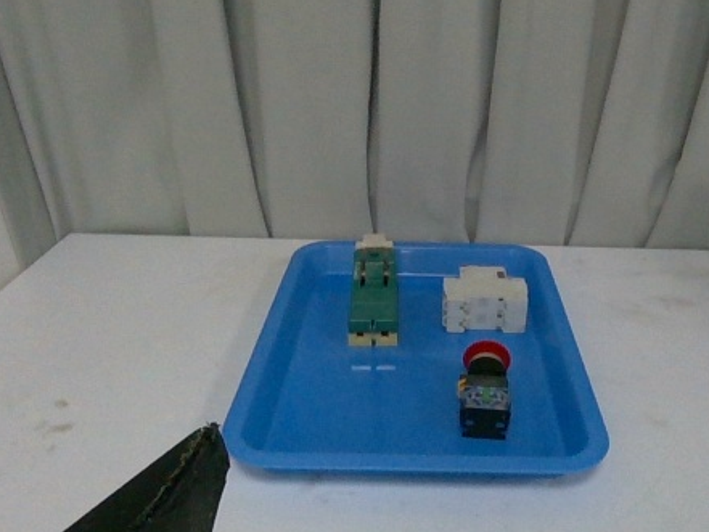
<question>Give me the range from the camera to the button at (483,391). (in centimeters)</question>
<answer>46.4</answer>
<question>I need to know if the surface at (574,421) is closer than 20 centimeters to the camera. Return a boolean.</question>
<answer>false</answer>
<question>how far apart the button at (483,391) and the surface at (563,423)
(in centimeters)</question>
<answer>6.7</answer>
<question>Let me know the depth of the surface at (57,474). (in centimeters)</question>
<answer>45.5</answer>
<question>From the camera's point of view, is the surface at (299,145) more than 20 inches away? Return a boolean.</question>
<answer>true</answer>
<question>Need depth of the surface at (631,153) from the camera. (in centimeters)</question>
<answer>66.3</answer>
